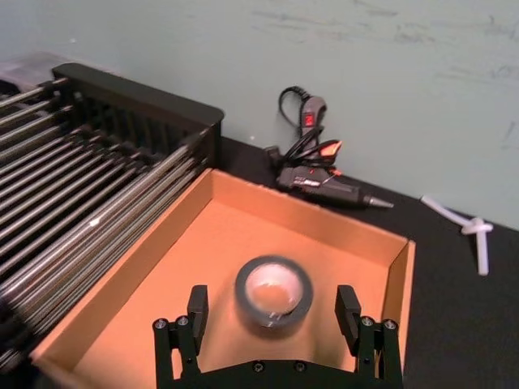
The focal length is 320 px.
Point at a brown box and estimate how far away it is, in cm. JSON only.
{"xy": [228, 220], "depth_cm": 32.2}
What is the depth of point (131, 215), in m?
0.238
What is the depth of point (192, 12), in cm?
35.2
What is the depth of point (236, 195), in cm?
32.4
